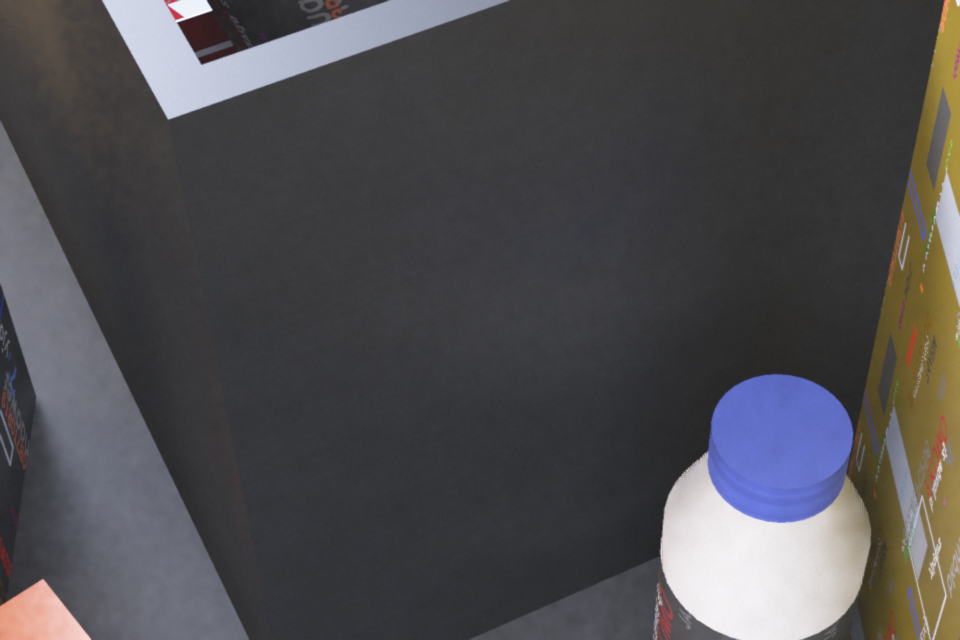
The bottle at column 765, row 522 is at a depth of 43.9 centimeters.
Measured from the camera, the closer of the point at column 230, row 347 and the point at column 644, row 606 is the point at column 230, row 347.
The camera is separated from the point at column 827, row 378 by 53.1 centimeters.
